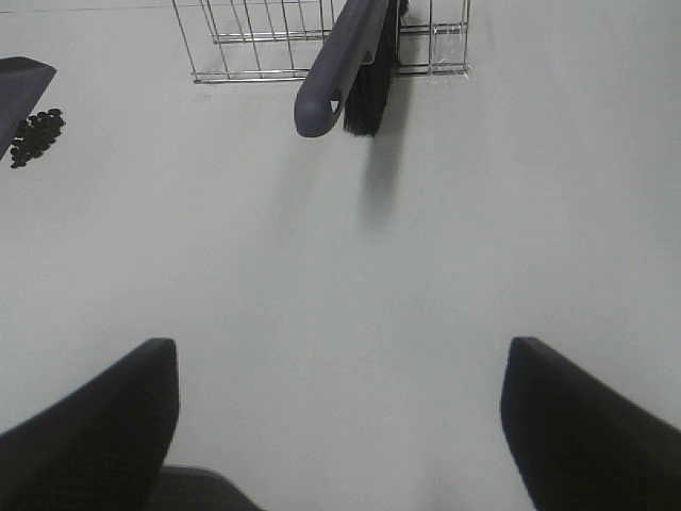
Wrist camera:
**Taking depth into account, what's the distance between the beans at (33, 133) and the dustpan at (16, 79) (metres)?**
0.112 m

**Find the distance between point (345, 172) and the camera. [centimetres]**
48.1 cm

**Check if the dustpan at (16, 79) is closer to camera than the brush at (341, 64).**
No

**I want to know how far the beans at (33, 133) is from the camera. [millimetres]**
551 mm

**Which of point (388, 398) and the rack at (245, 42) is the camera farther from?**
The rack at (245, 42)

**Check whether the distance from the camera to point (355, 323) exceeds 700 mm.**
No

